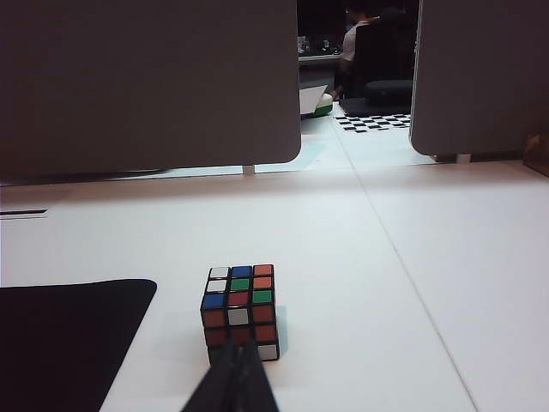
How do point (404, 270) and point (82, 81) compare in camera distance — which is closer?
point (404, 270)

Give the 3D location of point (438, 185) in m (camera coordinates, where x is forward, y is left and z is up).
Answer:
(0.650, -0.265, 0.031)

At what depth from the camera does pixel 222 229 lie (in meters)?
0.544

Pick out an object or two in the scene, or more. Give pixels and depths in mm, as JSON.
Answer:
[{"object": "cube", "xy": [241, 312], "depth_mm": 302}]

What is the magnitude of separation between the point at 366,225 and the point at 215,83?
0.350 meters

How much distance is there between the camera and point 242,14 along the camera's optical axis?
61.6 cm

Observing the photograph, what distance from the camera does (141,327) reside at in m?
0.370

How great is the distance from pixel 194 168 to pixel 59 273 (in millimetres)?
376

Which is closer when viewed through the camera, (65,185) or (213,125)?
(213,125)

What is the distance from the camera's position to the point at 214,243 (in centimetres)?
51.1

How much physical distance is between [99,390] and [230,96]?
19.62 inches

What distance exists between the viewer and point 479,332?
0.341 m

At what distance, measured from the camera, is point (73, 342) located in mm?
353

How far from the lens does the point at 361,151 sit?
848mm

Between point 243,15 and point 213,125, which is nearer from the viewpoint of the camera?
point 243,15

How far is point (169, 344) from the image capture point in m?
0.347

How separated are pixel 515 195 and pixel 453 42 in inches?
10.47

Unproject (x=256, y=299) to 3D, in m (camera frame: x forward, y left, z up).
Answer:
(0.304, 0.018, -0.074)
